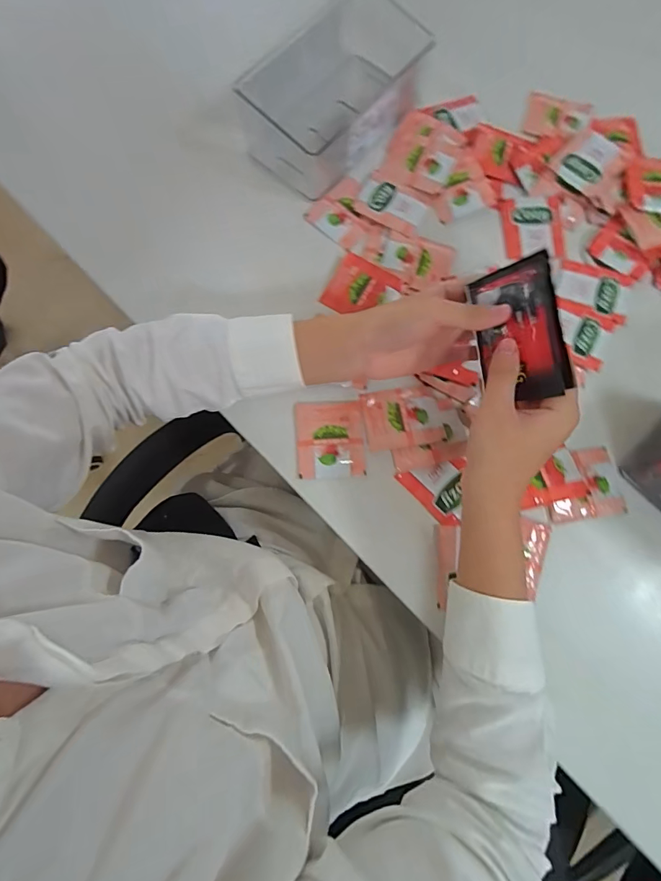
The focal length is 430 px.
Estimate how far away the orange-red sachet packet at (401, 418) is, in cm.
42.8
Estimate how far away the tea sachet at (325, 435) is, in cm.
42.5
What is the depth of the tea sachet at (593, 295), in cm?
46.2
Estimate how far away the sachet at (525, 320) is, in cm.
33.1
